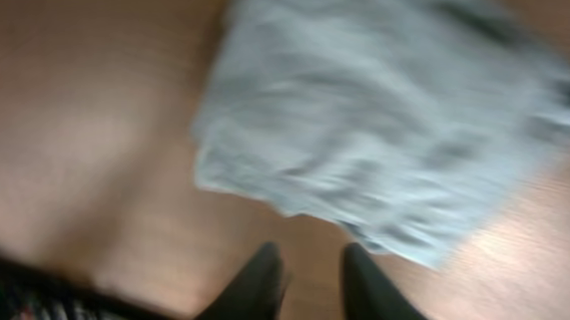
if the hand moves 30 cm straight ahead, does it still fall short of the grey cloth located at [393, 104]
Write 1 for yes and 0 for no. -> 0
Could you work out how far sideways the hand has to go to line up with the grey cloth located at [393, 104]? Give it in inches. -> 2.3 in to the right
